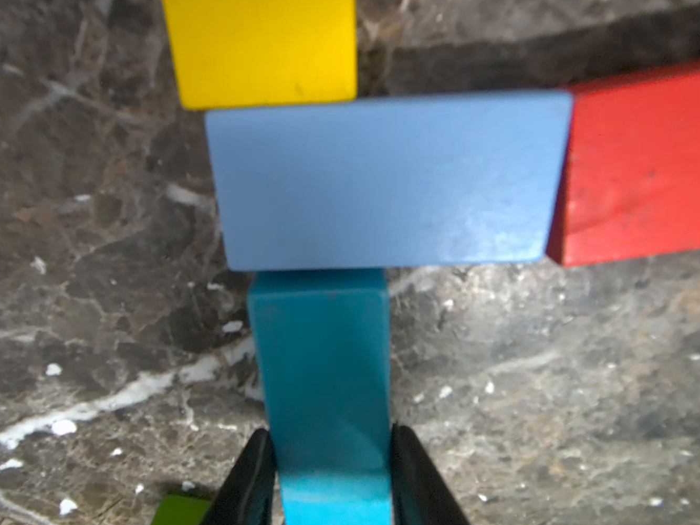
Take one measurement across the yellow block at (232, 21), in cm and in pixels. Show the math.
Actual span ≈ 2.9 cm
Opposite edges: (166, 23), (355, 19)
Span in the image = √((355 - 166)² + (23 - 19)²) = 189 px
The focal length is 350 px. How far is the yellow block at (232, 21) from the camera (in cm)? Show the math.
Distance = focal length × actual span / span in the image = 350 × 2.9 / 189 = 5.4 cm
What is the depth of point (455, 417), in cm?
9.8
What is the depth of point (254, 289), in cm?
7.2
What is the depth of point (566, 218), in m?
0.061
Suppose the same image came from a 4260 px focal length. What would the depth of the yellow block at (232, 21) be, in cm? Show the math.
Distance = focal length × actual span / span in the image = 4260 × 2.9 / 189 = 65.4 cm
